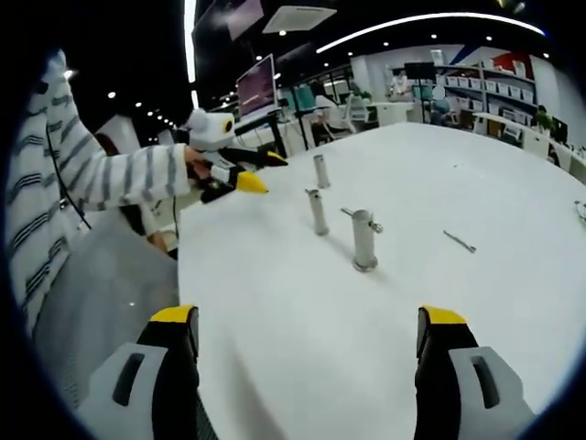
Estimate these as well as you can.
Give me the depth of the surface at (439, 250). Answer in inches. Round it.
about 7 in

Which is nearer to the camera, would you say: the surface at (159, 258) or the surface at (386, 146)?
the surface at (159, 258)

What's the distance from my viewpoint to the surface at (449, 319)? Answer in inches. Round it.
about 3 in

